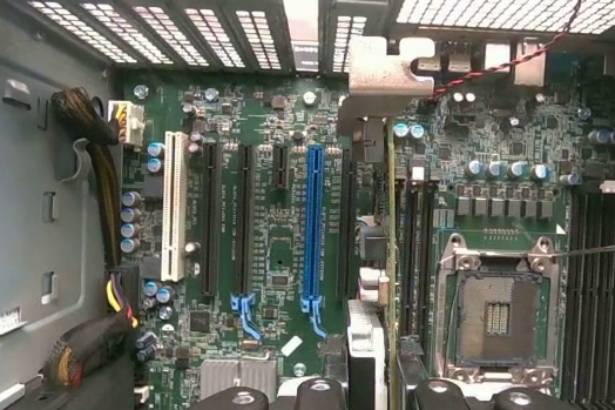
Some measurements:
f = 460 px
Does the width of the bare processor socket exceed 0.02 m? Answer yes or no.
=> Yes
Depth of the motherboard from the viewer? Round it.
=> 0.28 m, roughly.
